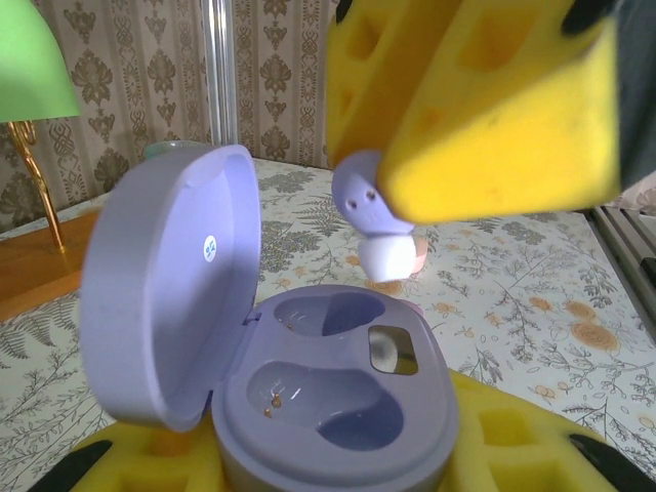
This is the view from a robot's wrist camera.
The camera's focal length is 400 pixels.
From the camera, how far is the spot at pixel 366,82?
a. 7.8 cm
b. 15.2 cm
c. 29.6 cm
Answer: a. 7.8 cm
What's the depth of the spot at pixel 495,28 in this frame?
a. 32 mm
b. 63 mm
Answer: b. 63 mm
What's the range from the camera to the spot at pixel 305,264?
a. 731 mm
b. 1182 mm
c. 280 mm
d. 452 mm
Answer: d. 452 mm
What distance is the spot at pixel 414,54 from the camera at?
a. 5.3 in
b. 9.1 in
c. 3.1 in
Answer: c. 3.1 in
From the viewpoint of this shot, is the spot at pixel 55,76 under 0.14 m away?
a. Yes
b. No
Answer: b. No
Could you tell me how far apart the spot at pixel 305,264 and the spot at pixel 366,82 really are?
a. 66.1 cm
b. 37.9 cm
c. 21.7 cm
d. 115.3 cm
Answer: b. 37.9 cm
